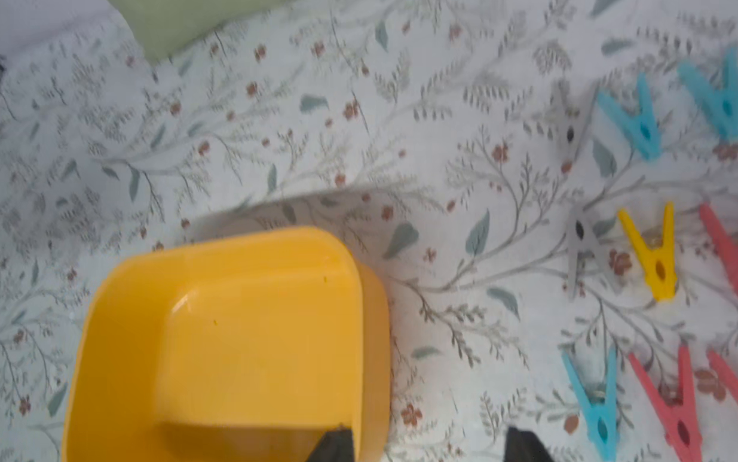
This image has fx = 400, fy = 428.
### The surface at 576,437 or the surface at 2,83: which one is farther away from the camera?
The surface at 2,83.

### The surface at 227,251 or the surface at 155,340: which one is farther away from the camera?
The surface at 155,340.

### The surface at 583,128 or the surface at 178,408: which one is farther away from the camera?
The surface at 178,408.

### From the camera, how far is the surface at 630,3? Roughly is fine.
Approximately 0.26 m.

